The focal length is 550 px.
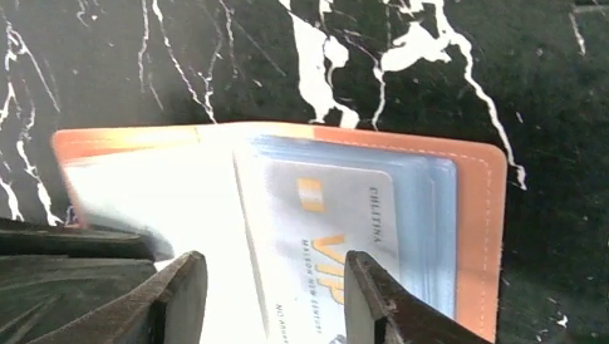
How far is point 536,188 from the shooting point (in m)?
0.145

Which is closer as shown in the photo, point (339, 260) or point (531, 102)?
point (531, 102)

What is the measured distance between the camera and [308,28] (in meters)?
0.160

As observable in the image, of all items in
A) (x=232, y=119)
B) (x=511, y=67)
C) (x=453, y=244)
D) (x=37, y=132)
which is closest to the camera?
(x=511, y=67)

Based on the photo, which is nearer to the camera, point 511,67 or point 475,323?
point 511,67

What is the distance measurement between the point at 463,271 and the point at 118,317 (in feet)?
0.343

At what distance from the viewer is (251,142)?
0.582 feet

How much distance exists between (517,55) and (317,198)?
0.228 ft

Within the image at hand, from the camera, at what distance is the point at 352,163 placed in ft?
0.520

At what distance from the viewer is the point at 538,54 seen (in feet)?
0.431

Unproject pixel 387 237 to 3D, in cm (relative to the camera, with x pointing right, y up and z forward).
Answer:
(2.5, -2.0, 16.3)

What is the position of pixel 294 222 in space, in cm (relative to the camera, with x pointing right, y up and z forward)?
(-0.3, -1.7, 17.6)

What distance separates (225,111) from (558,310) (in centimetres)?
12.3

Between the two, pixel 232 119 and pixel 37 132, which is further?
pixel 37 132

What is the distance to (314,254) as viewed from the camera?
0.177 meters

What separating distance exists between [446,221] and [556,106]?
43 millimetres

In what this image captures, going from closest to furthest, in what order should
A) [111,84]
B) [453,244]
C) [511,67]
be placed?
[511,67]
[453,244]
[111,84]

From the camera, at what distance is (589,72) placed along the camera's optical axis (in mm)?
127

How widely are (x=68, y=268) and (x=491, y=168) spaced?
12.9 centimetres

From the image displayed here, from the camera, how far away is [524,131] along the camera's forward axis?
14.0 cm

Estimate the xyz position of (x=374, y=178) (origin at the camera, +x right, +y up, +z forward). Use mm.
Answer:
(20, -2, 157)

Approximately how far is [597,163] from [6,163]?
273 millimetres

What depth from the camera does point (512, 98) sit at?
0.138 m
